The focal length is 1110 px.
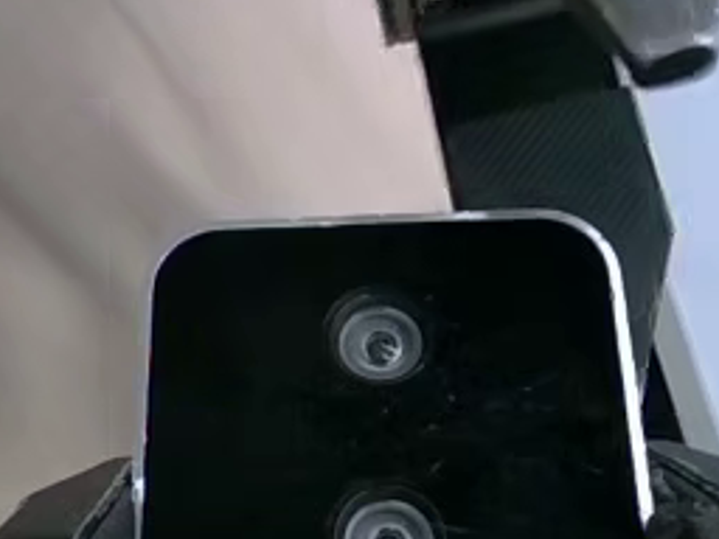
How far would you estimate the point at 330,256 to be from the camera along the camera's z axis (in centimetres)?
10.0

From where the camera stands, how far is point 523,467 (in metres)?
0.091

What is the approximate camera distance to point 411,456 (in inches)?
3.60

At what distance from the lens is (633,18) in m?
0.101

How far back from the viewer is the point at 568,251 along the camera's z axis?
0.330ft

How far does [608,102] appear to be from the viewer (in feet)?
0.495

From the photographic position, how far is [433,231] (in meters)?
0.101

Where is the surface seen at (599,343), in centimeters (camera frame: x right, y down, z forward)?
(2.0, 0.7, 9.6)

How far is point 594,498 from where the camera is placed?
89 millimetres

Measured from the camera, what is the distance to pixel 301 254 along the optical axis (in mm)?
100

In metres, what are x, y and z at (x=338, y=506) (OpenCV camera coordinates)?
(-0.002, 0.019, 0.089)
